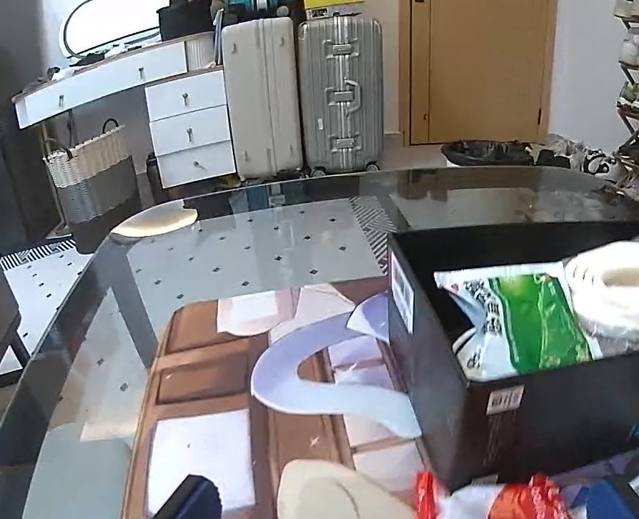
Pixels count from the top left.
So which is further, the green-and-white packet at pixel column 522, row 323 or the surface at column 554, row 24?
surface at column 554, row 24

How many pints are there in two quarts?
Four pints

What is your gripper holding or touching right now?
It doesn't appear to be holding anything.

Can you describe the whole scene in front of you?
I'm looking across a glass table in a room, with an open dark box holding a packet and a coiled white item on the right. Beyond the table there are two upright suitcases, a white vanity desk with drawers, a basket and a wooden door. Shoes and other items sit on the floor near the door.

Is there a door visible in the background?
Yes, there is a wooden door at the back of the room.

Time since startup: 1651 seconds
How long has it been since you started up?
1651 seconds

